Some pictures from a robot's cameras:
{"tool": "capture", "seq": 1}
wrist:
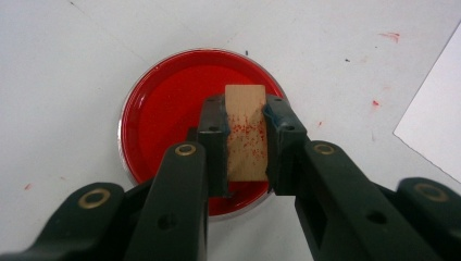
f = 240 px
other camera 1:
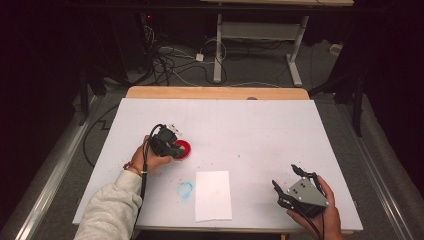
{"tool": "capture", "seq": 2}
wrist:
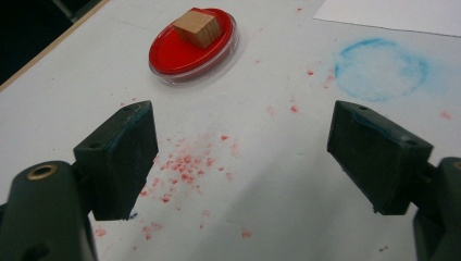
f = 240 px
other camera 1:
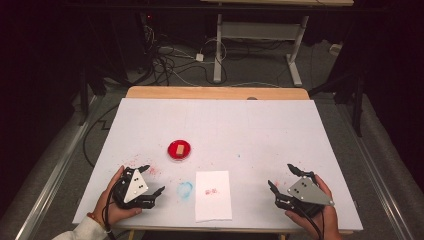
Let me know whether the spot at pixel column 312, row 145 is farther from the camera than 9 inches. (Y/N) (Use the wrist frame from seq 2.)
N
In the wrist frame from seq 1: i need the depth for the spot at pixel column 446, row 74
5.2 inches
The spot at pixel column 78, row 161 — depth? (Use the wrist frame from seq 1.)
4.4 inches
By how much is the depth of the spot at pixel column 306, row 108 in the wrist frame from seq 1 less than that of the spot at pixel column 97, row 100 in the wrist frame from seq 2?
3.7 inches
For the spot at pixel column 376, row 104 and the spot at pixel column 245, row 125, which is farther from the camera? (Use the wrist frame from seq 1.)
the spot at pixel column 376, row 104
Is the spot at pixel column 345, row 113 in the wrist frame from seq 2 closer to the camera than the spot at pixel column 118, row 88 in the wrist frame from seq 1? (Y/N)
Y
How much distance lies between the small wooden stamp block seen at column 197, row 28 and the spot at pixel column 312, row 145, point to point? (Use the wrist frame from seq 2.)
4.6 inches
